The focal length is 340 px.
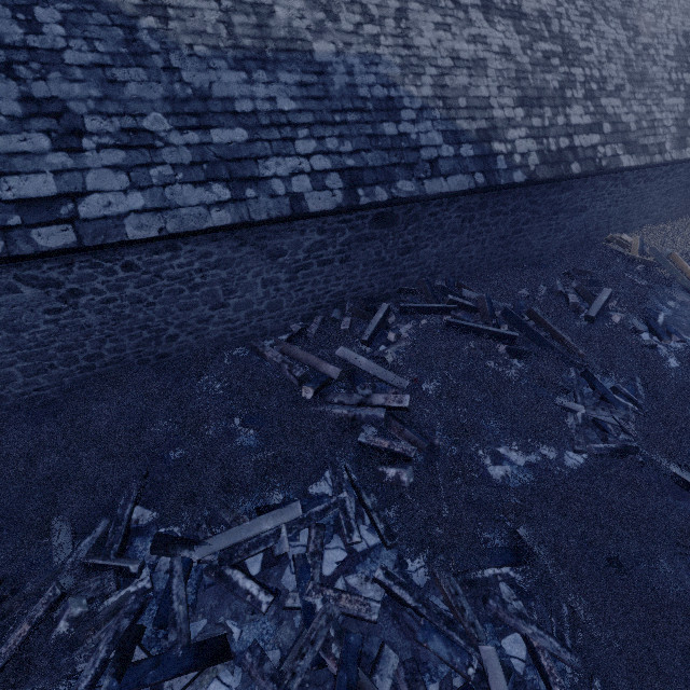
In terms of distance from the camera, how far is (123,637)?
3.79m

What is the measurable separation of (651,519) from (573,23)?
11.7 metres

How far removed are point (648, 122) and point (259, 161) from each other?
11.5m

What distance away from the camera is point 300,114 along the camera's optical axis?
5.73 m

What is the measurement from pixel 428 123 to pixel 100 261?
6.28 metres

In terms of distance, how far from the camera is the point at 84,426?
17.3 feet

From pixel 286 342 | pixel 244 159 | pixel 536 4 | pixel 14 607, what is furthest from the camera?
pixel 536 4

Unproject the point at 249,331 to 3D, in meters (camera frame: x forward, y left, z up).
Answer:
(7.01, 1.94, 0.27)

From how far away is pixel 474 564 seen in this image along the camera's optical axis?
450 cm

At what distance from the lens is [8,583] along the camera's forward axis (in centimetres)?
404

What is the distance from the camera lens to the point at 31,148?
14.1 ft

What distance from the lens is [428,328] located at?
773 centimetres

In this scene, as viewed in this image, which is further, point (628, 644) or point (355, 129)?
point (355, 129)

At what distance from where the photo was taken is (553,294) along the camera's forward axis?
9.42 meters

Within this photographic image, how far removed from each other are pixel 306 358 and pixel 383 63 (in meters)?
5.70

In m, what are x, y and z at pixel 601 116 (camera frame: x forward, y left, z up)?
(8.96, -6.65, 5.92)

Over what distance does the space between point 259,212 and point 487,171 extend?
5.01m

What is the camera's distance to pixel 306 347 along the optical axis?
6.92m

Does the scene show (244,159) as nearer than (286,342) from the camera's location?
Yes

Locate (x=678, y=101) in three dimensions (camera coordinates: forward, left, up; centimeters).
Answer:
(1059, -1025, 747)

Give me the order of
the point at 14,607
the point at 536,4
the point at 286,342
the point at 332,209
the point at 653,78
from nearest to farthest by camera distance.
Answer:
the point at 14,607 → the point at 332,209 → the point at 286,342 → the point at 536,4 → the point at 653,78

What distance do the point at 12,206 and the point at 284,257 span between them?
3.59 metres
